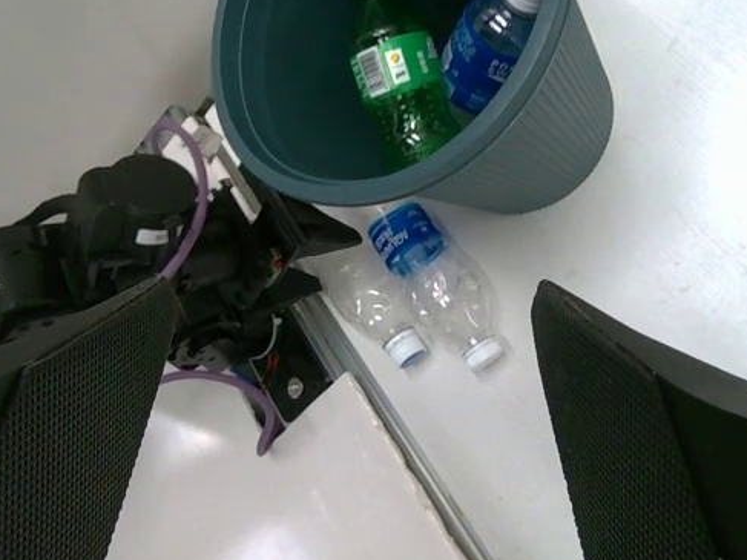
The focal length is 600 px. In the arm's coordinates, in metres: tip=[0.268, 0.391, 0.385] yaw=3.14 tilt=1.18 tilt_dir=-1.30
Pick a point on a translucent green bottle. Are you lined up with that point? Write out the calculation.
Translucent green bottle: pixel (391, 74)
Spot straight below the gripper: (635, 328)
Error right in the picture ~ -0.110 m
Error up in the picture ~ 0.165 m
Picture right, in the arm's axes = (cos(yaw), sin(yaw)) = (cos(3.14), sin(3.14)) = (-1.000, 0.002)
Picture up, in the arm's axes = (-sin(yaw), cos(yaw)) = (-0.002, -1.000)
Move = error right * picture right + error up * picture up = -0.110 * (-1.000, 0.002) + 0.165 * (-0.002, -1.000) = (0.110, -0.165) m
New position = tip + move = (0.268, 0.391) + (0.110, -0.165) = (0.378, 0.226) m
Length of the move = sqrt(0.110**2 + (-0.165)**2) = 0.198 m
Lined up (within 0.02 m)? 0.198 >= 0.02, so no
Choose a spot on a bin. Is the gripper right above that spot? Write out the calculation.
Bin: pixel (562, 137)
Spot straight below the gripper: (635, 328)
Error right in the picture ~ -0.010 m
Error up in the picture ~ 0.113 m
Picture right, in the arm's axes = (cos(yaw), sin(yaw)) = (cos(3.14), sin(3.14)) = (-1.000, 0.002)
Picture up, in the arm's axes = (-sin(yaw), cos(yaw)) = (-0.002, -1.000)
Move = error right * picture right + error up * picture up = -0.010 * (-1.000, 0.002) + 0.113 * (-0.002, -1.000) = (0.010, -0.113) m
New position = tip + move = (0.268, 0.391) + (0.010, -0.113) = (0.278, 0.278) m
Length of the move = sqrt(0.010**2 + (-0.113)**2) = 0.113 m
Lined up (within 0.02 m)? 0.113 >= 0.02, so no
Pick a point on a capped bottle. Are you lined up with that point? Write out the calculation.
Capped bottle: pixel (493, 36)
Spot straight below the gripper: (635, 328)
Error right in the picture ~ -0.042 m
Error up in the picture ~ 0.179 m
Picture right, in the arm's axes = (cos(yaw), sin(yaw)) = (cos(3.14), sin(3.14)) = (-1.000, 0.002)
Picture up, in the arm's axes = (-sin(yaw), cos(yaw)) = (-0.002, -1.000)
Move = error right * picture right + error up * picture up = -0.042 * (-1.000, 0.002) + 0.179 * (-0.002, -1.000) = (0.042, -0.179) m
New position = tip + move = (0.268, 0.391) + (0.042, -0.179) = (0.310, 0.212) m
Length of the move = sqrt(0.042**2 + (-0.179)**2) = 0.184 m
Lined up (within 0.02 m)? 0.184 >= 0.02, so no
